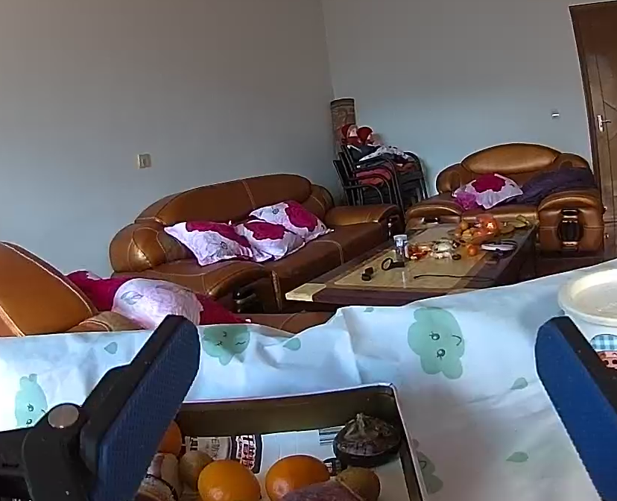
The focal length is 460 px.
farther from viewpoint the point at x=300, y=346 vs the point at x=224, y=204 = The point at x=224, y=204.
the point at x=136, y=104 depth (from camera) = 9.3 feet.
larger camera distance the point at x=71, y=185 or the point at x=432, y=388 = The point at x=71, y=185.
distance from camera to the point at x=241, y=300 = 7.4 feet.
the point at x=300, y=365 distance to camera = 1.1 feet.
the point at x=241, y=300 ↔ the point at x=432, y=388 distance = 6.5 feet.
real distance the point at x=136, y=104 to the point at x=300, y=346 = 9.6 feet.
